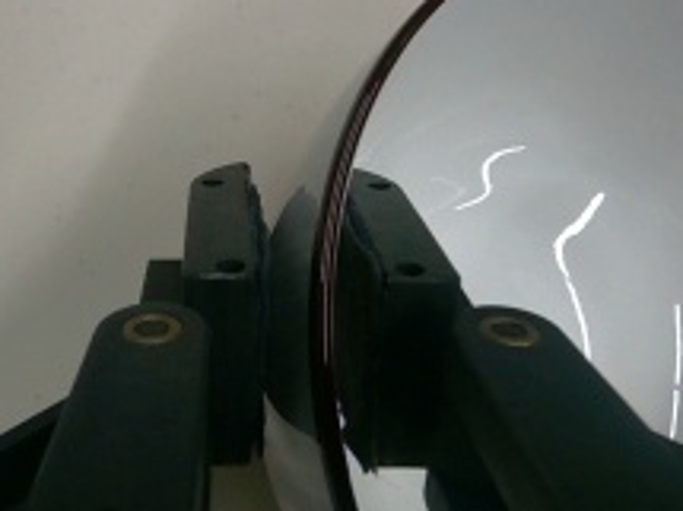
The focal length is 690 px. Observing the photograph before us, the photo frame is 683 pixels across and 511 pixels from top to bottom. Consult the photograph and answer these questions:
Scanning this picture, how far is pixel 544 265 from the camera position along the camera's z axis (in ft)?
0.478

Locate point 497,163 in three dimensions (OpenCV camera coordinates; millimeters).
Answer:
(28, -17, 134)

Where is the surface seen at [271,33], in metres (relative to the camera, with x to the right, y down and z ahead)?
(-0.015, -0.047, 0.146)

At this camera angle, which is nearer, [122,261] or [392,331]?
[392,331]

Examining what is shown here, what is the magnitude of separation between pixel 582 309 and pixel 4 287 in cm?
11.4

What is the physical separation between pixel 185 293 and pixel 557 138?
0.079 meters

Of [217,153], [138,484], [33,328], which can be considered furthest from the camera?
[217,153]

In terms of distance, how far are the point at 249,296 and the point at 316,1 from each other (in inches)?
3.70

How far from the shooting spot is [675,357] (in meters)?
0.146

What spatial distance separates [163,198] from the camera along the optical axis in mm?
130

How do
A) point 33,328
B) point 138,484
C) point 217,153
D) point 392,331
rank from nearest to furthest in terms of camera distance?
1. point 138,484
2. point 392,331
3. point 33,328
4. point 217,153

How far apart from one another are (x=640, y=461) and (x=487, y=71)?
2.80 inches

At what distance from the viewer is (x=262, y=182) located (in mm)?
139

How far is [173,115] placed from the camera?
5.25 inches

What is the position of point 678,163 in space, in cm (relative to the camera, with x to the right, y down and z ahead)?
(5.6, -1.6, 12.6)

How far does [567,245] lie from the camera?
0.143m

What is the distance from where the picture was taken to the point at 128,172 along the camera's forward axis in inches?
5.03

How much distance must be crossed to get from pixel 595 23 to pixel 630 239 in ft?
0.155

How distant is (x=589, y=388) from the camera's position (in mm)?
68

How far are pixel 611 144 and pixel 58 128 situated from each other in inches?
3.92

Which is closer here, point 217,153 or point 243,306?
point 243,306

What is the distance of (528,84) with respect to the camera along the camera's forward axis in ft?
0.387
